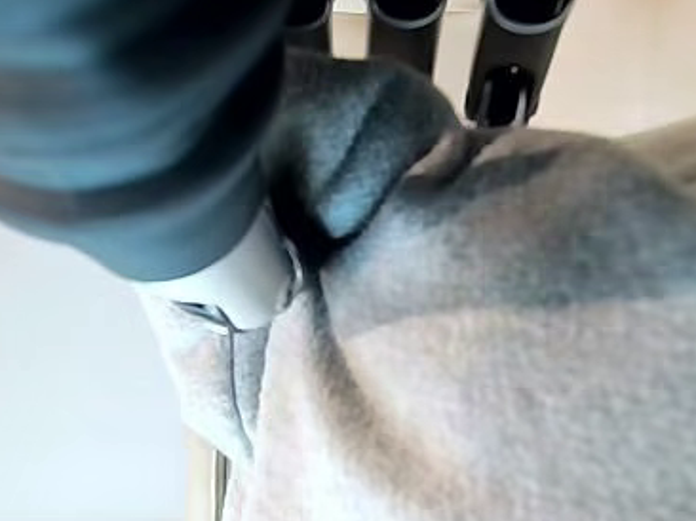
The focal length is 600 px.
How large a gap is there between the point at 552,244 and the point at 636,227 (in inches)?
0.40

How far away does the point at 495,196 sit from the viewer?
92 mm

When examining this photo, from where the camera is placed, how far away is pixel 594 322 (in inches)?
3.26

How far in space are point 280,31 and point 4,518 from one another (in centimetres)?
110.1

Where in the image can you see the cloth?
(588, 409)

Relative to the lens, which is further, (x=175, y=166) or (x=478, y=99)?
(x=478, y=99)

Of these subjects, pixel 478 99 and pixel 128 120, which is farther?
pixel 478 99

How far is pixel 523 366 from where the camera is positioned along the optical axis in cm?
8.4

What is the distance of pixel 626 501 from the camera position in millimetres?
77

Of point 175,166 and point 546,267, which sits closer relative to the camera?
point 175,166

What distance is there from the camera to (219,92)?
0.063 metres

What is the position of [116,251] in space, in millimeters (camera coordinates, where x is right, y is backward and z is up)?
(-30, -76, 1)

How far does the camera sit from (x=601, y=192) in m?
0.087

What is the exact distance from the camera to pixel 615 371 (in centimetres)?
8.1

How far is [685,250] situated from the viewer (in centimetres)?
8.0

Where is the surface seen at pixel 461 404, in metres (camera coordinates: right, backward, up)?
(0.015, -0.085, -0.020)

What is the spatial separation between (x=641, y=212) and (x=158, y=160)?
6.2 cm
